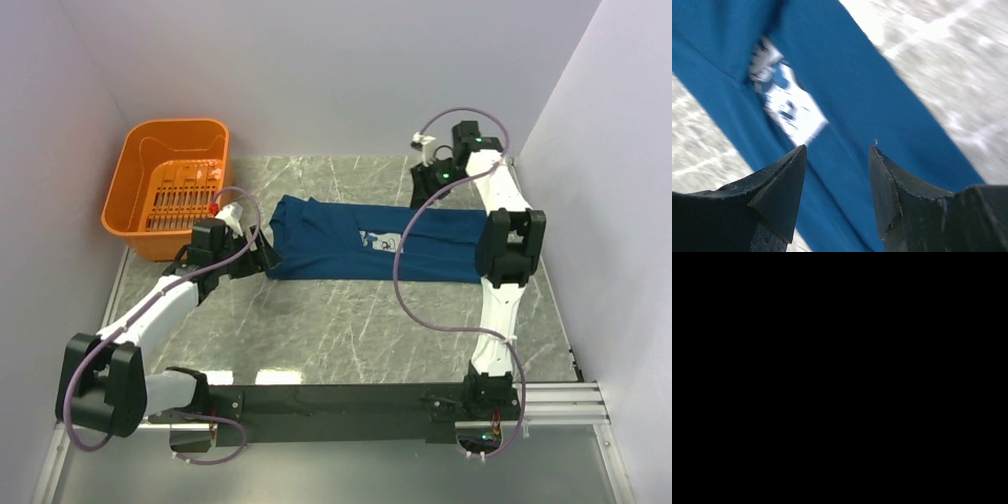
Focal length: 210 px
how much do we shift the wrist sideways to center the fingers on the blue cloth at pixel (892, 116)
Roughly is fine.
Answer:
2 inches right
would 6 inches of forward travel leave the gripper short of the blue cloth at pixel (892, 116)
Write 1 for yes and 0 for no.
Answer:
0
